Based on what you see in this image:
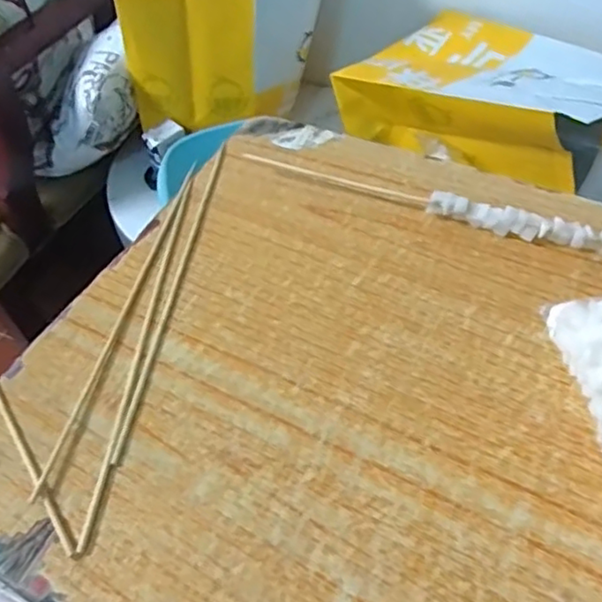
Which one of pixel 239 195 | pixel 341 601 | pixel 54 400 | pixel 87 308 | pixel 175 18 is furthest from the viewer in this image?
pixel 175 18

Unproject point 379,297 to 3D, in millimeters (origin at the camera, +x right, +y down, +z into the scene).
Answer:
(53, -3, 434)

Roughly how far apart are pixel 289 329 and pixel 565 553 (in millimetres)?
204

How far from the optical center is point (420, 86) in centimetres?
82.8

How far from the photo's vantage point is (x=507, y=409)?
14.71 inches

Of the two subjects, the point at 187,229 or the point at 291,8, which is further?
the point at 291,8

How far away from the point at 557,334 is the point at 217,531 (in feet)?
0.746

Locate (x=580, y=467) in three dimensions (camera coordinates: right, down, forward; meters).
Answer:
(0.152, 0.090, 0.350)

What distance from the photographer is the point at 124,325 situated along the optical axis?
0.442 metres

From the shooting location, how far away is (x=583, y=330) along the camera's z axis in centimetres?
37.2

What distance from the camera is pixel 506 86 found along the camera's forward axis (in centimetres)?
82.5

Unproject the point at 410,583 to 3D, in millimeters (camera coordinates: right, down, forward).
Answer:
(54, 140, 323)

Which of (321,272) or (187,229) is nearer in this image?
(321,272)

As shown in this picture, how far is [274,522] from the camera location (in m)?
0.348

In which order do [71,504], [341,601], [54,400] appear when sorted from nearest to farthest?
[341,601] < [71,504] < [54,400]

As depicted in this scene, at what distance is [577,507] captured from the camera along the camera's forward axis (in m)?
0.337

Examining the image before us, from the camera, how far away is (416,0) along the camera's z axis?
1.062m

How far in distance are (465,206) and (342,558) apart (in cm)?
25.2

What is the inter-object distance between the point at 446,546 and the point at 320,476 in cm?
7.5

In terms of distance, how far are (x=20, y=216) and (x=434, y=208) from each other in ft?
2.775

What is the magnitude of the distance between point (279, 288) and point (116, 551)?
0.194 metres

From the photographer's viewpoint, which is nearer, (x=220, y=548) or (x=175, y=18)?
(x=220, y=548)

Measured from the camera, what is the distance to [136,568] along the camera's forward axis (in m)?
0.343
